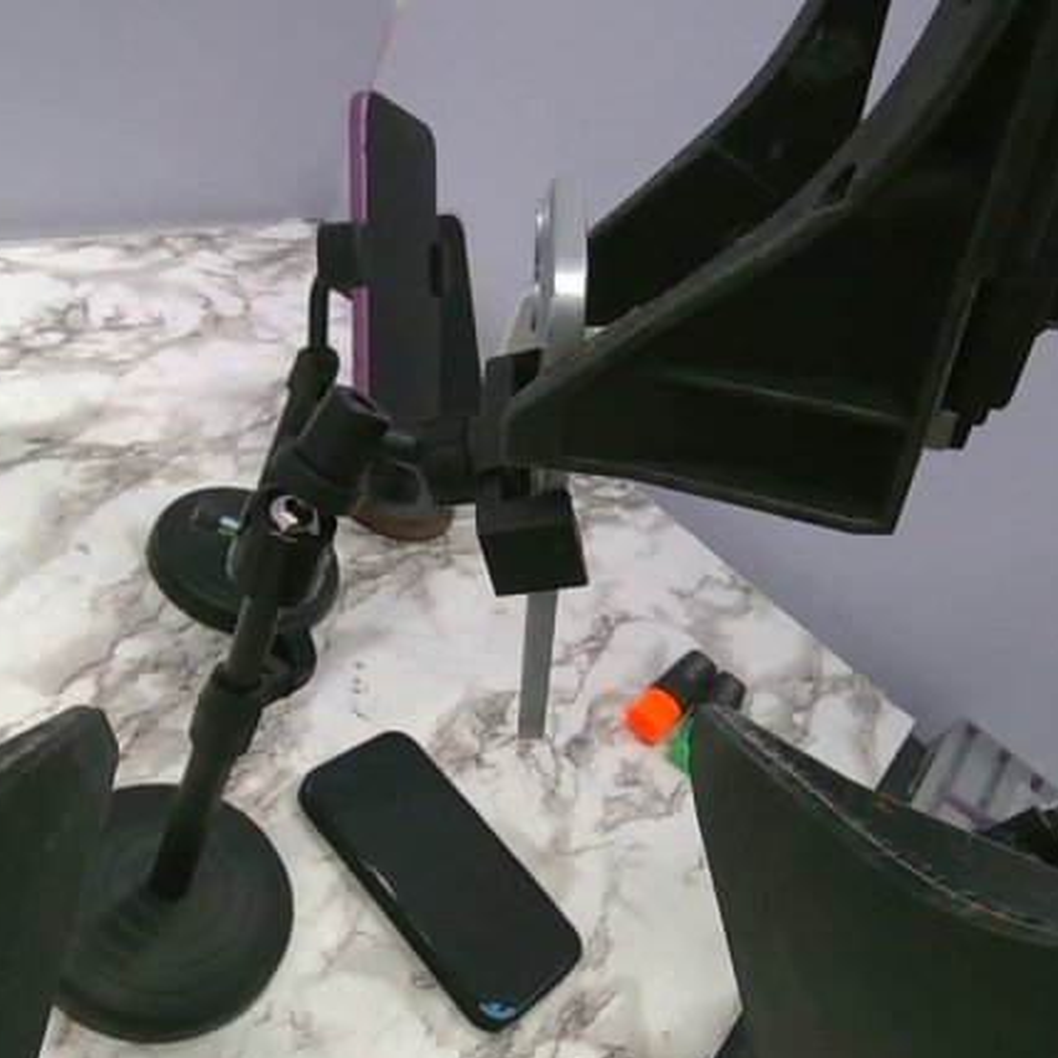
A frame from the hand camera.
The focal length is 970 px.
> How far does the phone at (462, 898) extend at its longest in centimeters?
14.8cm
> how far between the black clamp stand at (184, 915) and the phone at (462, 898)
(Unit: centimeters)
13.3cm
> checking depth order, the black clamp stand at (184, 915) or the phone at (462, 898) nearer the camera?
The black clamp stand
